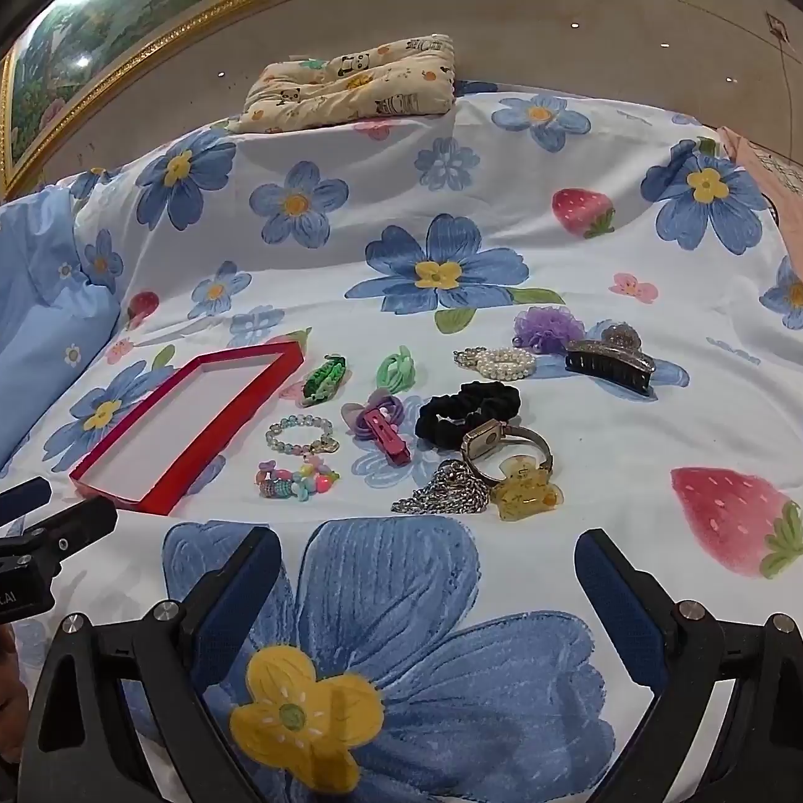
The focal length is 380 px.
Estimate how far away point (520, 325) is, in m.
0.398
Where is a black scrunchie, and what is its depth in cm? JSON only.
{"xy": [480, 403], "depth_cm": 30.5}
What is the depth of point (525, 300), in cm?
50.0
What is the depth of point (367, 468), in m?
0.290
